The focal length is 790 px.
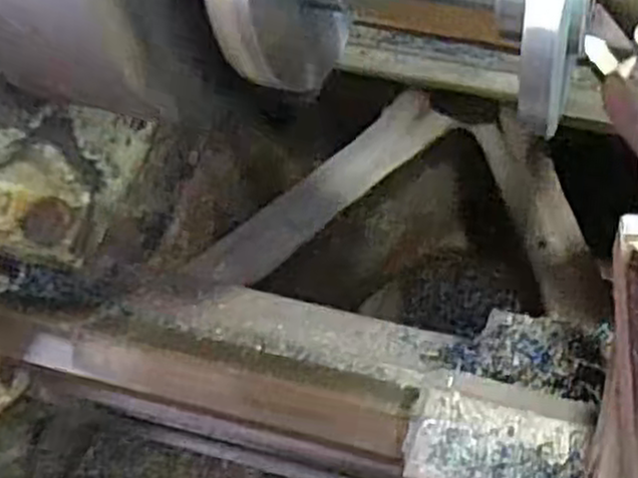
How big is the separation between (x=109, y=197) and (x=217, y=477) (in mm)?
452

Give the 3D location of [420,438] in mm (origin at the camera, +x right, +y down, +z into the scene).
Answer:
(64, 123, 477)

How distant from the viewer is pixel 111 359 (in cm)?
59.2

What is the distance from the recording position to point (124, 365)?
0.589m

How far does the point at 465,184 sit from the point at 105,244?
1.348 feet

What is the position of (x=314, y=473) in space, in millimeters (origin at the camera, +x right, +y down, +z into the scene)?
(-1, 245, 830)

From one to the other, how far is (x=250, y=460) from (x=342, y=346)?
11.85 inches

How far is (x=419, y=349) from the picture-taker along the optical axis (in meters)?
0.565

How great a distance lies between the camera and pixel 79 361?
0.597 metres

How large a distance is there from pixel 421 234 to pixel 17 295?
1.406 feet

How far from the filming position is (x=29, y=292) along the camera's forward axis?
0.640 meters

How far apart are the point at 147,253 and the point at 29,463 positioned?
32.7cm

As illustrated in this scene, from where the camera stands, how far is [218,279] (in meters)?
0.713

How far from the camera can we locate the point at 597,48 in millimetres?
370

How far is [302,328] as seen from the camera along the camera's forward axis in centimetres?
59.9

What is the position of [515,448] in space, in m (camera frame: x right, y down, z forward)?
(0.119, 0.127, 0.459)

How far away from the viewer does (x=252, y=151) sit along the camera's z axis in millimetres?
849
